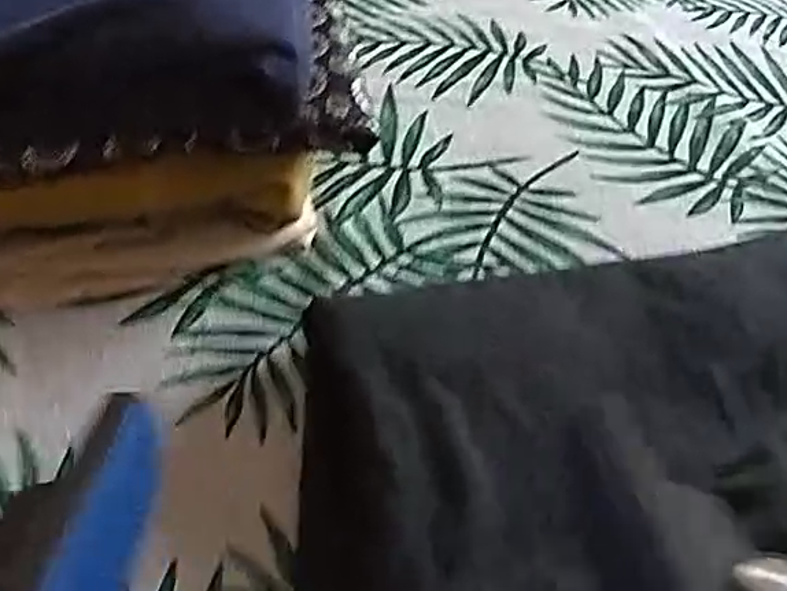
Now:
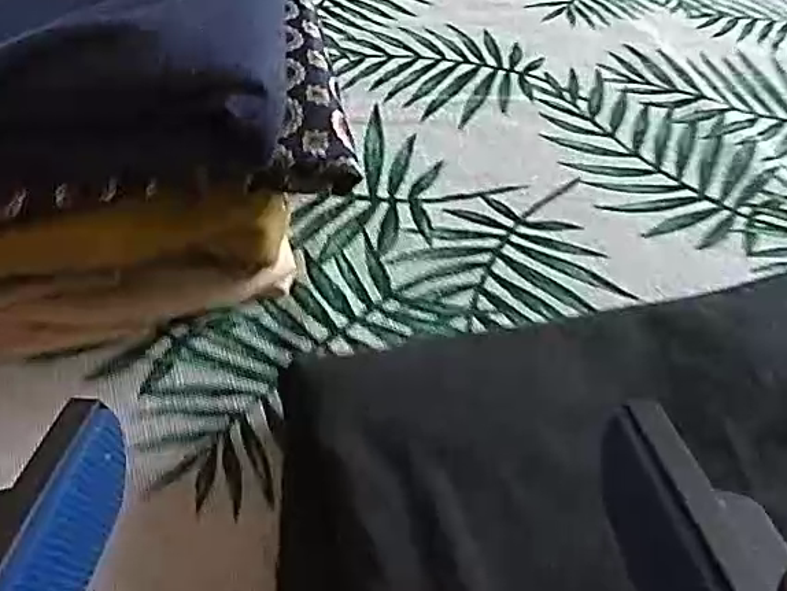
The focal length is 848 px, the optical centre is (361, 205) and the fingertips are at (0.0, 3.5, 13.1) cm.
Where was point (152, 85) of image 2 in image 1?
[193, 48]
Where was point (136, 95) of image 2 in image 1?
[179, 56]
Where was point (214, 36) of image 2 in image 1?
[248, 8]
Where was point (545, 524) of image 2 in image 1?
[544, 438]
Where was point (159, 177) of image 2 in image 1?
[198, 132]
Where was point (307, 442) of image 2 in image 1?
[328, 367]
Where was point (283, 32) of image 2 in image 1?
[308, 9]
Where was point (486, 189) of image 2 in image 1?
[492, 160]
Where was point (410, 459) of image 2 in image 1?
[421, 383]
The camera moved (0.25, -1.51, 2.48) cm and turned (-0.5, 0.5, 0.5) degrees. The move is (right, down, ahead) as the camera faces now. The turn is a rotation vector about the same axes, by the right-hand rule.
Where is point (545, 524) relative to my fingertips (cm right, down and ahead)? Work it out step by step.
Match in image 1: (544, 438)
Lens distortion: too large to triangulate
Estimated depth ≈ 18.5 cm
Right of the camera ≈ 4.3 cm
Down from the camera ≈ 7.5 cm
From the fingertips = (right, down, depth) − fingertips = (4.3, 7.5, 18.5) − (0.0, 3.5, 13.1) = (4.3, 4.0, 5.4) cm
If I closed now, would that point be between the fingertips? no
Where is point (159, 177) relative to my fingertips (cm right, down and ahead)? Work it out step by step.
Match in image 1: (198, 132)
Lens distortion: small
Without the rotation = (198, 132) rotated by (0.5, -0.5, -0.5) degrees = (190, 126)
Shift in y = 126 − 177 = -51 px
Pixels from centre = 126 − 205 = -79 px
Depth = (focal length × move down − pixels from centre × move ahead) / shift = (848 × (-1.51) − (-79) × 2.48) / (-51) = (-1280.48 − (-195.92)) / (-51) = -1084.56 / (-51) = 21.3 cm
Right of the camera = (x − centre x) × depth / focal length = (159 − 361) × 21.3 / 848 = -5.1 cm
Down from the camera = (y − centre y) × depth / focal length = (177 − 205) × 21.3 / 848 = -0.7 cm
From the fingertips = (right, down, depth) − fingertips = (-5.1, -0.7, 21.3) − (0.0, 3.5, 13.1) = (-5.1, -4.2, 8.2) cm
If I closed now, would that point be between the fingertips? no
